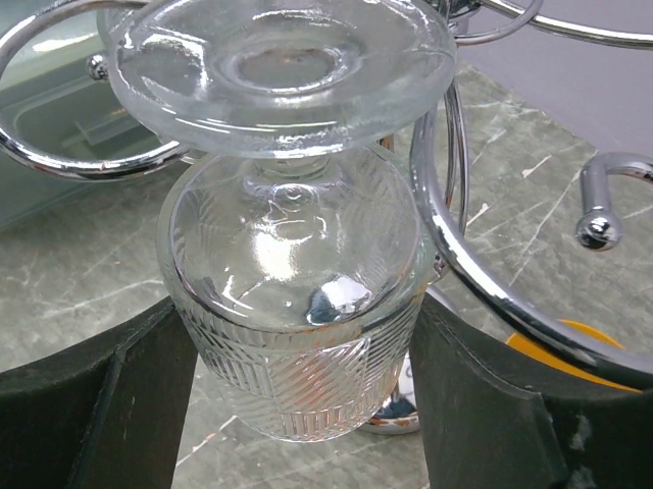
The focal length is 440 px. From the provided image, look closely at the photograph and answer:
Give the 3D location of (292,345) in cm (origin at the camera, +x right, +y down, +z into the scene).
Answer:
(-0.7, 2.2, 9.4)

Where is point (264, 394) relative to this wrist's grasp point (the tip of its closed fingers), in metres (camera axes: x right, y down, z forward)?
(-0.009, 0.021, -0.035)

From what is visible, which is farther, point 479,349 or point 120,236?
point 120,236

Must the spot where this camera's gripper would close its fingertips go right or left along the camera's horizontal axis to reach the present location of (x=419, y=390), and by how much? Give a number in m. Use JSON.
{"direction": "right", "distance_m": 0.035}

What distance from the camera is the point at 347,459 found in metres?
0.363

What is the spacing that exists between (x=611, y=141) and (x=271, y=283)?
545mm

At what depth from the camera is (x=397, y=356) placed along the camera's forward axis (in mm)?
122

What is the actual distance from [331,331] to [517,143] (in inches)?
19.88

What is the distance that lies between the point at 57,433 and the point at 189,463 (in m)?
0.341

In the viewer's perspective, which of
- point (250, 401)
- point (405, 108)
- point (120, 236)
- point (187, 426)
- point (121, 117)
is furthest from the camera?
point (120, 236)

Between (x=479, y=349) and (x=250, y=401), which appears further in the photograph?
(x=250, y=401)

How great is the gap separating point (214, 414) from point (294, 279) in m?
0.333

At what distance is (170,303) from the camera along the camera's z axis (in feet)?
0.408

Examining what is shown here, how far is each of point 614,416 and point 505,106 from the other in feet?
1.888

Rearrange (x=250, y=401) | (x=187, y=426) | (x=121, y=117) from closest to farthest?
1. (x=250, y=401)
2. (x=187, y=426)
3. (x=121, y=117)

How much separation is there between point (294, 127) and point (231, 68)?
0.058 feet

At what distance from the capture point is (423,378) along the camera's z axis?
0.124 meters

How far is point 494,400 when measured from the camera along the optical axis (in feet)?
0.245

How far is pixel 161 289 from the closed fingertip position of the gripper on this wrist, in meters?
0.330

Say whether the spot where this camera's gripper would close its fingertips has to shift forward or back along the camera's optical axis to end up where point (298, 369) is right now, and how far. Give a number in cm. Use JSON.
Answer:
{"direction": "back", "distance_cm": 4.8}

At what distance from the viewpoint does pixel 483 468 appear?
0.261ft

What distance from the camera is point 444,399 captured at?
0.341 ft

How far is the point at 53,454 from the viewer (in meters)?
0.066

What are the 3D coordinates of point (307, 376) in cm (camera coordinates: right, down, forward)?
(-0.5, 3.1, 10.5)

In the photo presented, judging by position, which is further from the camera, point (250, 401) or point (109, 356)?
point (250, 401)

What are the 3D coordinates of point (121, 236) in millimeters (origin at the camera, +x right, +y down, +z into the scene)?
(-218, -8, 468)

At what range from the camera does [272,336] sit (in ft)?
0.300
